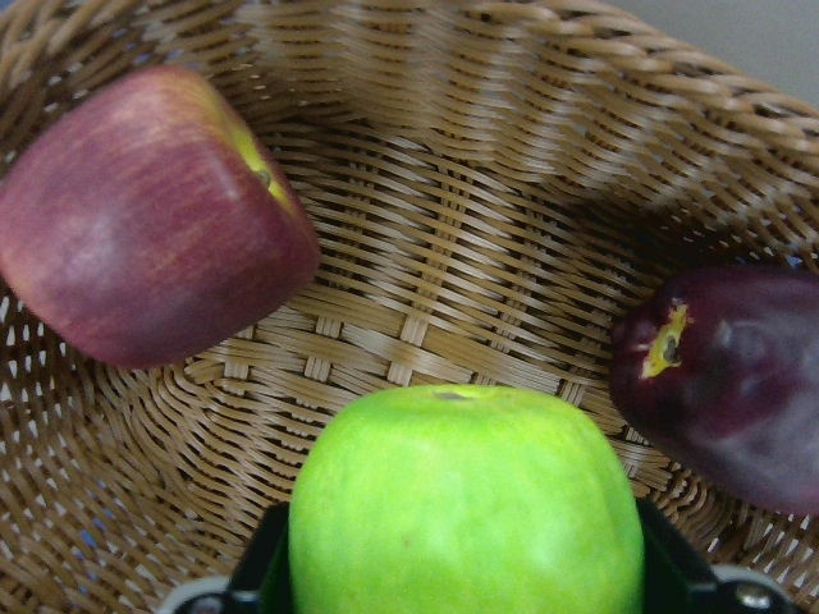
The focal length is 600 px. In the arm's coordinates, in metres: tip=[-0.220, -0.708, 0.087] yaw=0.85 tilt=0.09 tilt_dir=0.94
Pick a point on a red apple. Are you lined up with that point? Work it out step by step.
Red apple: at (158, 233)
Spot straight below the gripper: (427, 437)
Gap right in the image ≈ -0.070 m
Gap up in the image ≈ 0.078 m
Image right, in the arm's axes = (cos(yaw), sin(yaw)) = (cos(0.85), sin(0.85)) = (0.660, 0.751)
Image up, in the arm's axes = (-sin(yaw), cos(yaw)) = (-0.751, 0.660)
Move = gap right × image right + gap up × image up = -0.070 × (0.660, 0.751) + 0.078 × (-0.751, 0.660) = (-0.105, -0.001) m
New position = tip + move = (-0.220, -0.708) + (-0.105, -0.001) = (-0.325, -0.709) m
Distance to move = √((-0.105)² + (-0.001)²) = 0.105 m
Lined up (within 0.02 m)? 0.105 ≥ 0.02, so no
